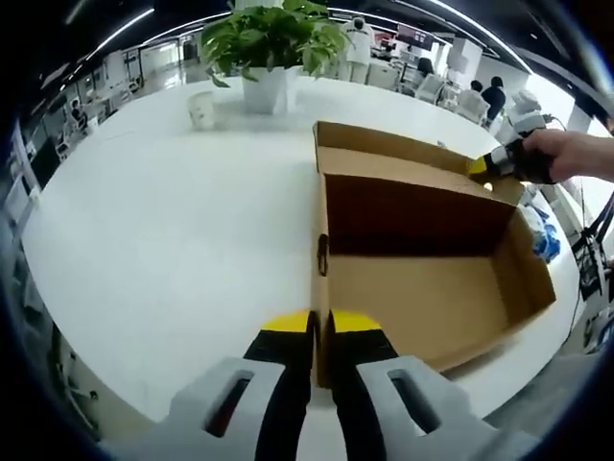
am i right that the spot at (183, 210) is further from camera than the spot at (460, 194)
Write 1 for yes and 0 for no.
1
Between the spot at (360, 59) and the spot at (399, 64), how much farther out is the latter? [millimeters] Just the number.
399
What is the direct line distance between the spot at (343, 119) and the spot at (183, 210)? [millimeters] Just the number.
415
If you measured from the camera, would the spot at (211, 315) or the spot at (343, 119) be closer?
spot at (211, 315)
